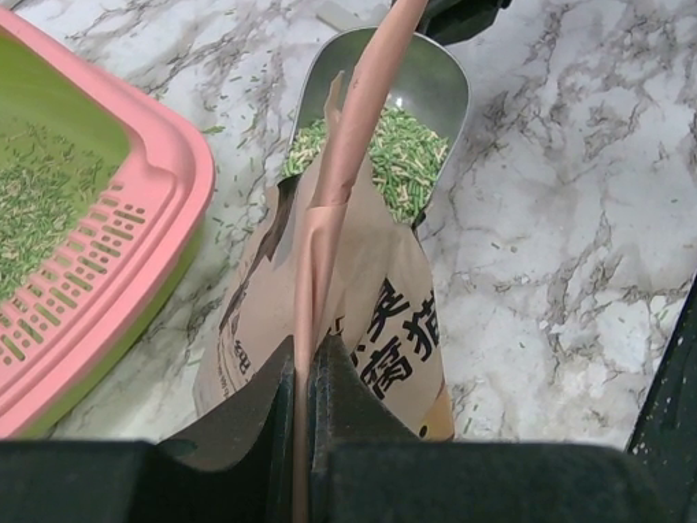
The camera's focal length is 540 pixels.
Query: What's the distance from my viewpoint to the spot at (x=195, y=32), in cm? Format: JSON
Result: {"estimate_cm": 55.2}
Query: The spot at (x=282, y=479) from the spot at (x=434, y=479), distance, in cm? Format: JSON
Result: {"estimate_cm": 5.6}
Query: Any pouch in view? Format: JSON
Result: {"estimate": true}
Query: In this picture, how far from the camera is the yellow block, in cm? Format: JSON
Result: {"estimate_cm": null}
